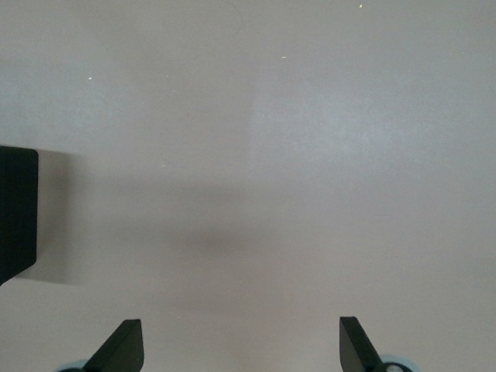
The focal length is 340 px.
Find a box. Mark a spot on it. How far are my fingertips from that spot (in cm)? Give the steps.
Where the fingertips would meet: pixel (241, 324), depth ≈ 16.4 cm
Box: pixel (12, 214), depth ≈ 55.3 cm
Ahead = object depth − fingertip depth = 55.3 − 16.4 = 38.9 cm
Right of the fingertips ≈ -40.8 cm
Down from the fingertips ≈ -4.0 cm
Total distance = √(ahead² + right² + down²) = √(38.9² + (-40.8)² + (-4.0)²) = 56.5 cm
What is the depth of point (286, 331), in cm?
63.8
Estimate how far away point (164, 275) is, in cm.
63.4
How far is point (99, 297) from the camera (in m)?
0.649
